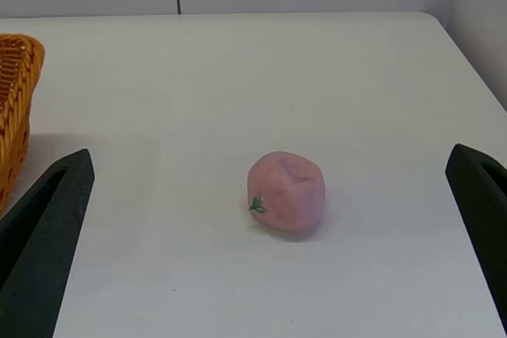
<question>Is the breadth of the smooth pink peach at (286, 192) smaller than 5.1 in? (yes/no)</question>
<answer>Yes.</answer>
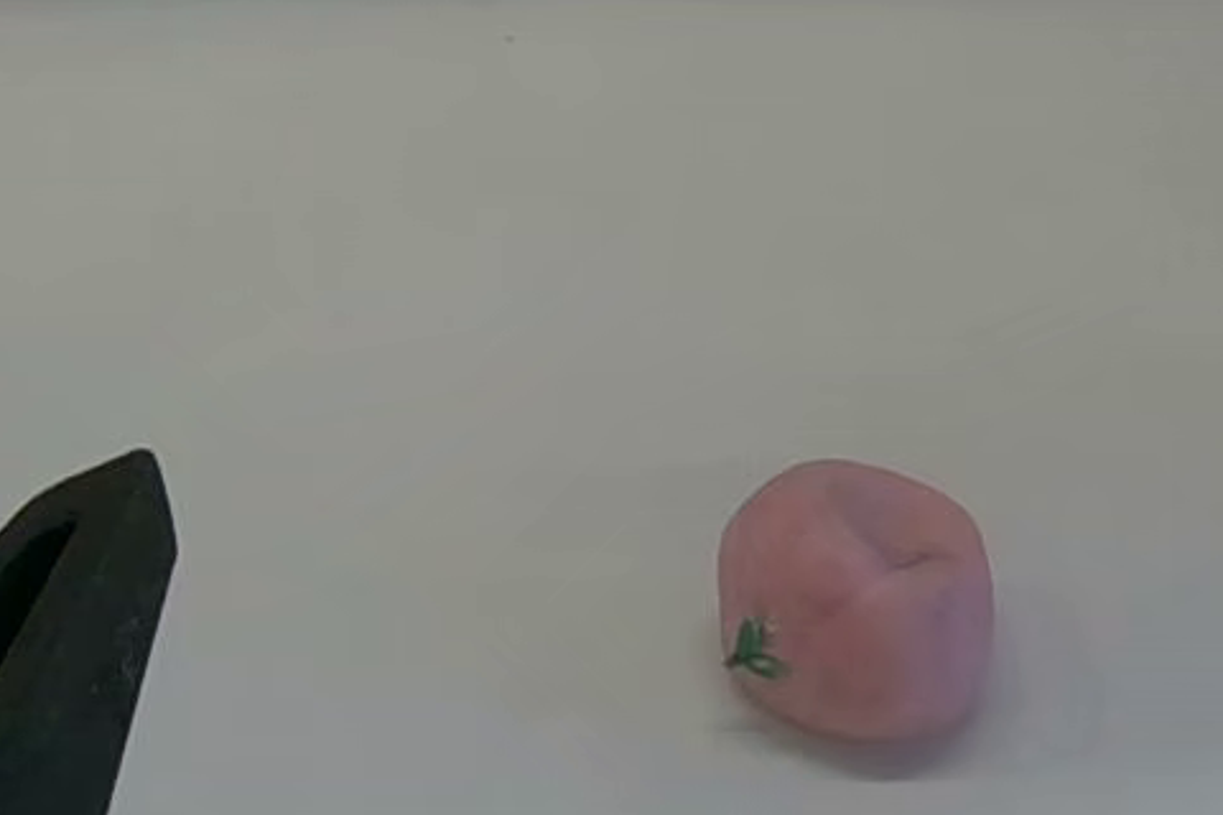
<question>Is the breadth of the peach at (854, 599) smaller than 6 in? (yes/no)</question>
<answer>Yes.</answer>
